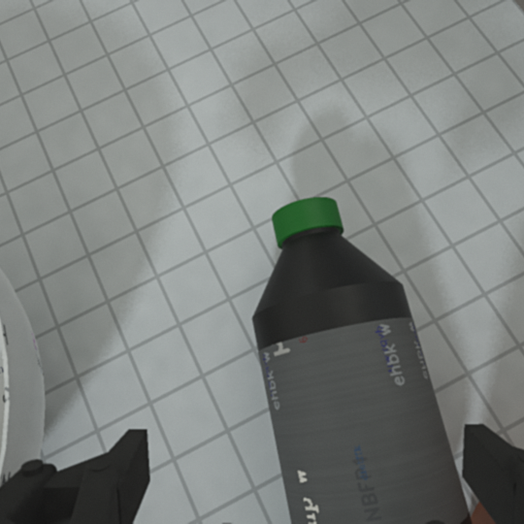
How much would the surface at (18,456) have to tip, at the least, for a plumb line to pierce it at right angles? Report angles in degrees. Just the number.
85
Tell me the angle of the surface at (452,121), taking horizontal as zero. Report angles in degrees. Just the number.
0
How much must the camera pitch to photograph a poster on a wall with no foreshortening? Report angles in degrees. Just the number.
74
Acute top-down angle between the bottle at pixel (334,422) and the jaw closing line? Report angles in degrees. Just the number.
80
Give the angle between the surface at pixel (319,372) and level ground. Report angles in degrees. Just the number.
19
